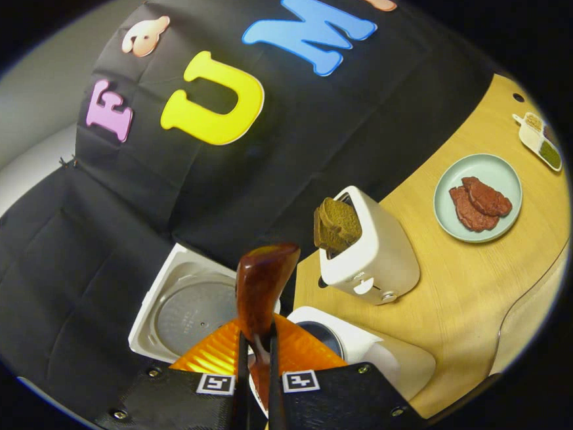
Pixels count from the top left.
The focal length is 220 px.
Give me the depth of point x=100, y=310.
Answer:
24.8 in
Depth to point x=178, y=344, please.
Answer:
9.5 in
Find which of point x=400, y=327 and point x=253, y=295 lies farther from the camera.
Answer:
point x=400, y=327
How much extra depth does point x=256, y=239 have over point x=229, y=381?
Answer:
29.2 in
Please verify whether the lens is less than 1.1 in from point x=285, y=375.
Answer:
nope
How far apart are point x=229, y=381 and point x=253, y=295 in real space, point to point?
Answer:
1.8 in
